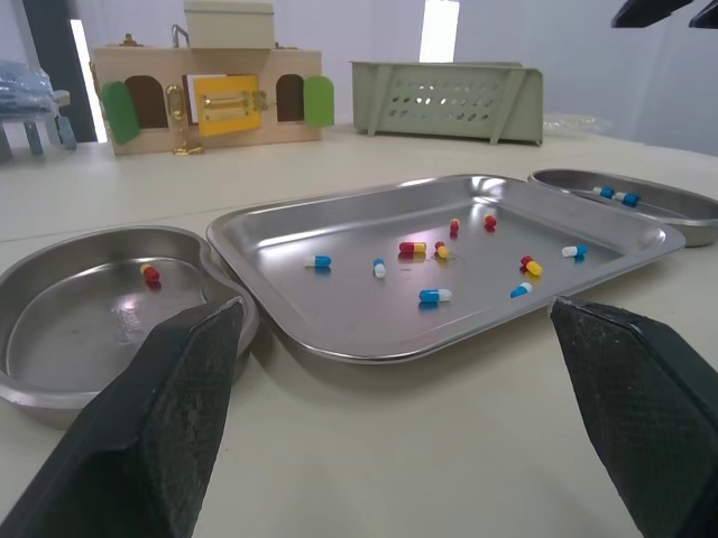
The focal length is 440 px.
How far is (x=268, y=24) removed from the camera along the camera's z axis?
55.5 centimetres

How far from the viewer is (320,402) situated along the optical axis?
17.7 cm

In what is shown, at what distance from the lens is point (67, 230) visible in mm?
326

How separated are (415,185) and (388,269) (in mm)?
127

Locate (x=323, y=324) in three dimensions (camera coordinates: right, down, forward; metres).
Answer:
(-0.022, 0.028, 0.231)

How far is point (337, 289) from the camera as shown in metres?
0.268

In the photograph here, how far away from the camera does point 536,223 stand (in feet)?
1.266

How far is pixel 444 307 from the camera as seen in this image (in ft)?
0.829

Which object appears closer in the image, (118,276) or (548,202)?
(118,276)

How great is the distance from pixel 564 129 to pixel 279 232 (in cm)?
64.5

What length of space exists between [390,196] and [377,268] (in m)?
0.112

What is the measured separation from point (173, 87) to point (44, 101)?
0.142m

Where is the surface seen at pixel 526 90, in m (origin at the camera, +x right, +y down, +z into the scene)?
(0.239, -0.270, 0.655)

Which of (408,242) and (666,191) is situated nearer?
(408,242)

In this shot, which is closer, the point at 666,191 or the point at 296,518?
the point at 296,518

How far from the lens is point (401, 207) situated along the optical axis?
15.20 inches

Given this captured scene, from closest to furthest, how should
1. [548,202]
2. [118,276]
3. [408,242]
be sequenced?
[118,276] < [408,242] < [548,202]

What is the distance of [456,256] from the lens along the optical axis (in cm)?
32.0

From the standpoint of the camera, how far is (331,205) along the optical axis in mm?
350

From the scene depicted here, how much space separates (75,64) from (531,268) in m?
0.778

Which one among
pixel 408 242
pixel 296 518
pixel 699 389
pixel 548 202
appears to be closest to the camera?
pixel 699 389

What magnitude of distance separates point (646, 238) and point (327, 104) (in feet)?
1.581

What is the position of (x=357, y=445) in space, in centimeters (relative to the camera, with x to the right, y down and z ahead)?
(-0.3, 6.4, 16.1)
